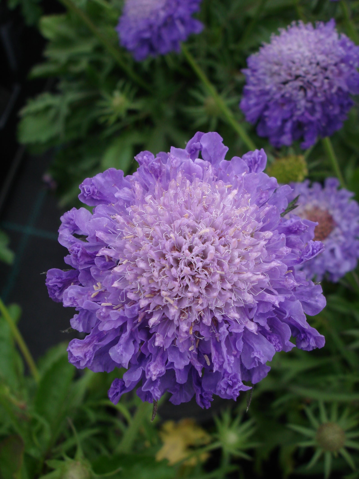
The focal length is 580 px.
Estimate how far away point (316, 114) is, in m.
0.174
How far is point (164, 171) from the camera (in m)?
0.136
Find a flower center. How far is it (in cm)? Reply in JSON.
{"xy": [193, 251], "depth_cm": 13.1}
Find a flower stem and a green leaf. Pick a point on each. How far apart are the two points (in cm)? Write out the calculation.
Flower stem: at (218, 99), depth ≈ 18.9 cm
Green leaf: at (54, 394), depth ≈ 18.0 cm
Offset across the image ≈ 10.7 cm
Depth offset = 18.9 − 18.0 = 0.9 cm
Straight-line distance = √(offset across the image² + depth offset²) = √(10.7² + 0.9²) = 10.7 cm
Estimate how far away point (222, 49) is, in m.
0.242
